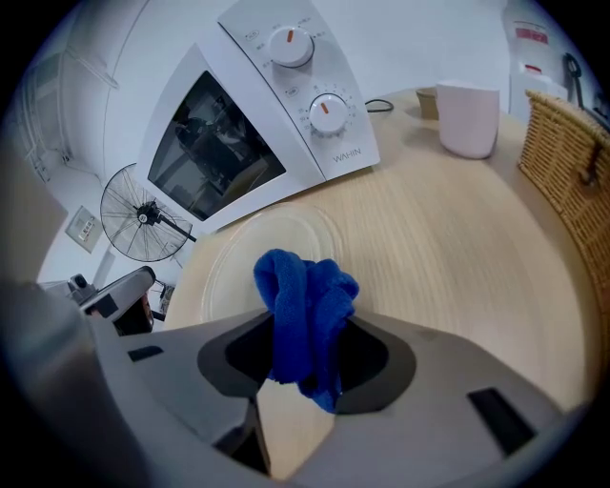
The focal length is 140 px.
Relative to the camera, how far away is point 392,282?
108 mm

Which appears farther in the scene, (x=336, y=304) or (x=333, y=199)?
(x=333, y=199)

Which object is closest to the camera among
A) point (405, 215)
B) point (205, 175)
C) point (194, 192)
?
point (405, 215)

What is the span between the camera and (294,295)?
0.270ft

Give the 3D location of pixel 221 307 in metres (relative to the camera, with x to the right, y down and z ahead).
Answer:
(-0.129, 0.101, 0.190)

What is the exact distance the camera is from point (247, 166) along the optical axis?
0.633 feet

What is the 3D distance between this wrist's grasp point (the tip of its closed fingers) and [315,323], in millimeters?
26

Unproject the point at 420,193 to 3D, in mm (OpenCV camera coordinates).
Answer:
(130, -53, 135)

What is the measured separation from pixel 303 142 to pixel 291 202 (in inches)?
4.04

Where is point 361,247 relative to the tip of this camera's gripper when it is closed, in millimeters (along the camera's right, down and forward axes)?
(62, -47, 33)

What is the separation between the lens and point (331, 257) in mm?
150

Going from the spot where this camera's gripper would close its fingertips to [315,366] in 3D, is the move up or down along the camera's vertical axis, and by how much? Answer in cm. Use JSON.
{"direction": "down", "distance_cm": 3.1}

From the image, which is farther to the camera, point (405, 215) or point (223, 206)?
point (223, 206)

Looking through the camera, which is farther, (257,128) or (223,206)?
(223,206)

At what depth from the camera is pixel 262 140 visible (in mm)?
160

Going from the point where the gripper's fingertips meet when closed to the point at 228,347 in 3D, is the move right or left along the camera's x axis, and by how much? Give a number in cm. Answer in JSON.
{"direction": "left", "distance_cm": 2.7}

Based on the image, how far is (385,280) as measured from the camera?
11.2 cm

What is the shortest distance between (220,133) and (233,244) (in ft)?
0.640

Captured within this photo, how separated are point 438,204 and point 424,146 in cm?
13.1

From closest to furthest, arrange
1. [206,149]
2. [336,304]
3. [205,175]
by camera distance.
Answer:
[336,304] < [206,149] < [205,175]

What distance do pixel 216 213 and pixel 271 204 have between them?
132mm

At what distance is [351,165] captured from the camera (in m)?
0.175

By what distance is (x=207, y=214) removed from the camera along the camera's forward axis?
0.293m

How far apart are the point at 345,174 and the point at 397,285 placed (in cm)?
18.0

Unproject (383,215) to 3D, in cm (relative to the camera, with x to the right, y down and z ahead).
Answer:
(8.4, -2.7, 14.6)

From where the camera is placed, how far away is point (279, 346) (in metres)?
0.076

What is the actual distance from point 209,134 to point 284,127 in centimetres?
10.9
